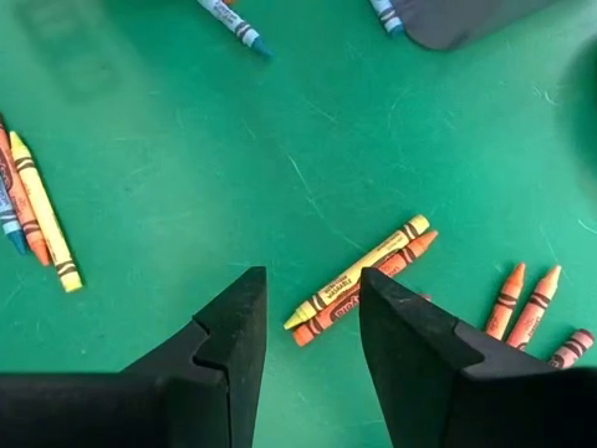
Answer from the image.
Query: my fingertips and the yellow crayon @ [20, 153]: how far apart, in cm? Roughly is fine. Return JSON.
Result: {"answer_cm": 19}
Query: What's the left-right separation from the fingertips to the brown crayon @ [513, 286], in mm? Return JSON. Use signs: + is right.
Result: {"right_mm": 109}
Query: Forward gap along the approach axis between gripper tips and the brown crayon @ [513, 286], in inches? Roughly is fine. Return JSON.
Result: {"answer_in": 3}
